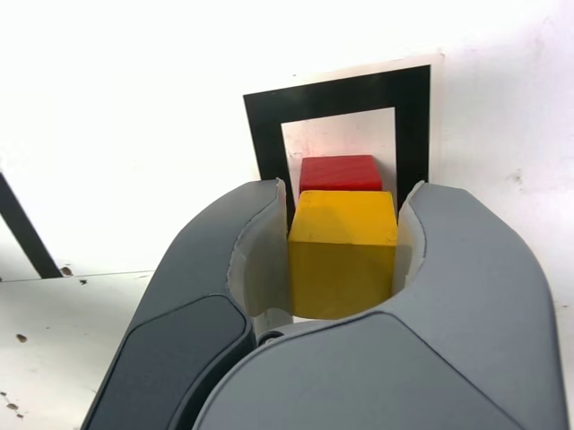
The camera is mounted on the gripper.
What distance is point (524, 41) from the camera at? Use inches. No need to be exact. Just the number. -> 7
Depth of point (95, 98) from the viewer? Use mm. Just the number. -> 199
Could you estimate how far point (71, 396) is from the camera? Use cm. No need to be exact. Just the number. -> 35
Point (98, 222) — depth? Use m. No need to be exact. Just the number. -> 0.24
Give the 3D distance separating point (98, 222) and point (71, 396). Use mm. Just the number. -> 221
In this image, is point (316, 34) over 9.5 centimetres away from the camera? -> yes
